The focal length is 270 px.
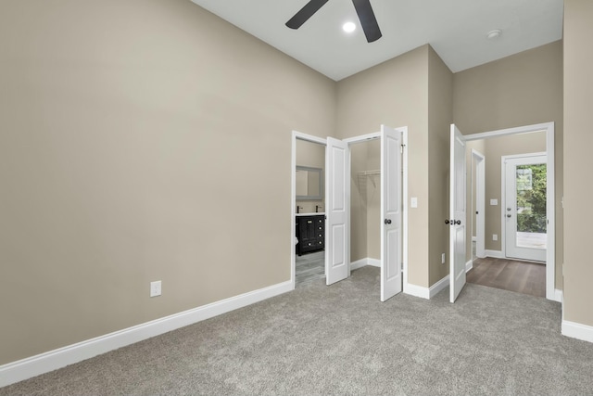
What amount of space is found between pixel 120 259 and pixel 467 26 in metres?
4.07

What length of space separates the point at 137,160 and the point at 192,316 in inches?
58.6

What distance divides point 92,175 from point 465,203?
4.21 m

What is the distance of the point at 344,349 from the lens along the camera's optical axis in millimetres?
2105

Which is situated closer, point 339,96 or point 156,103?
point 156,103

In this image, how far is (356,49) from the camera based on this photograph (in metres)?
3.39

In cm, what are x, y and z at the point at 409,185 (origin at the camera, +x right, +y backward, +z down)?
(143, -342, -15)

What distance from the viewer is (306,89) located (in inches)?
148

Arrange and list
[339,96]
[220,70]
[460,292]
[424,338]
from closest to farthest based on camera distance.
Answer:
[424,338]
[220,70]
[460,292]
[339,96]

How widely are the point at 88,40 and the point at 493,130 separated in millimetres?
4455

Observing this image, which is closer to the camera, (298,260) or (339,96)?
(339,96)

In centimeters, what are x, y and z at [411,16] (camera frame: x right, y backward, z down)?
(118, -276, -186)

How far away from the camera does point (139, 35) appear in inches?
88.4

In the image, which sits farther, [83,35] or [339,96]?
[339,96]

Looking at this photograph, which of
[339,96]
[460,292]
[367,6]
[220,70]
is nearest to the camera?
[367,6]

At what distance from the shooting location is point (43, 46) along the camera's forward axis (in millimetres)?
1828

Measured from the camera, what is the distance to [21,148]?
5.75 feet

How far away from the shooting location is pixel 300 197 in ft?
19.7

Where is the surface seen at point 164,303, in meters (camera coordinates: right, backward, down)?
(-1.17, -2.39, 0.93)

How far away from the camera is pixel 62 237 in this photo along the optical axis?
190 centimetres

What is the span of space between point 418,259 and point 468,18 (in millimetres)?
2681

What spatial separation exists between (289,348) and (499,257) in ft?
17.8

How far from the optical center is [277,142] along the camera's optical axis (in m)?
3.34
